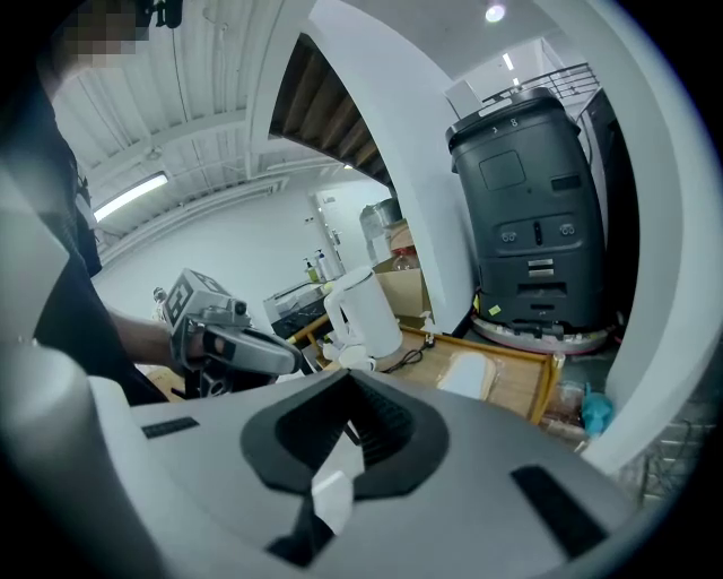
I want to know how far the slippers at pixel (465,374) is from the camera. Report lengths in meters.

0.298 meters

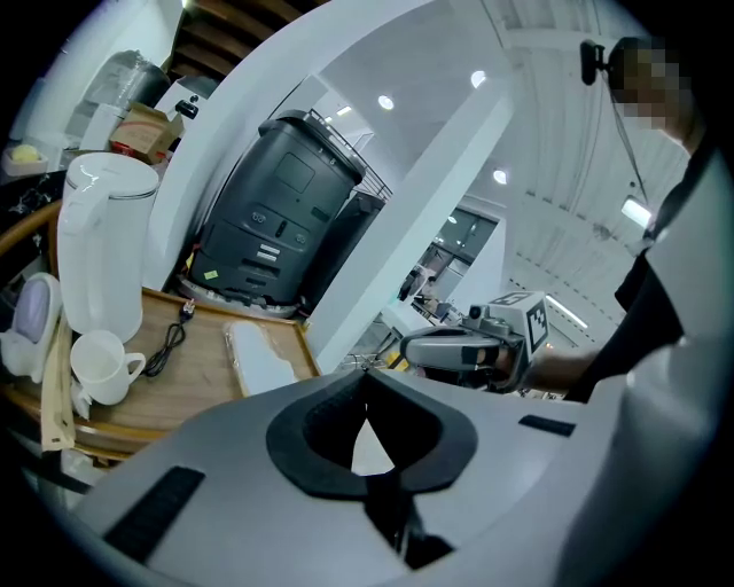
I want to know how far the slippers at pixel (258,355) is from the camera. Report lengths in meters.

0.314 meters

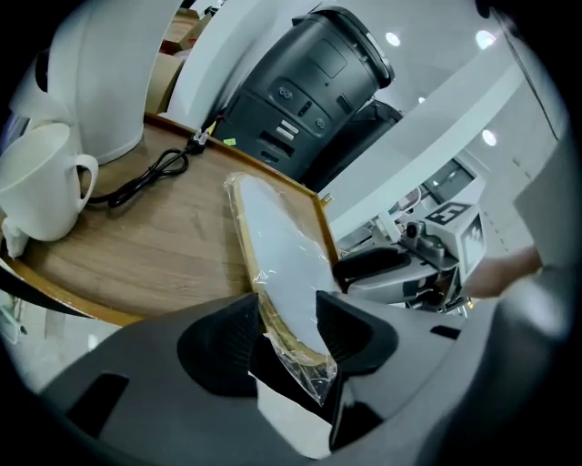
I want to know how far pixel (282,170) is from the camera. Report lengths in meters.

0.780 meters

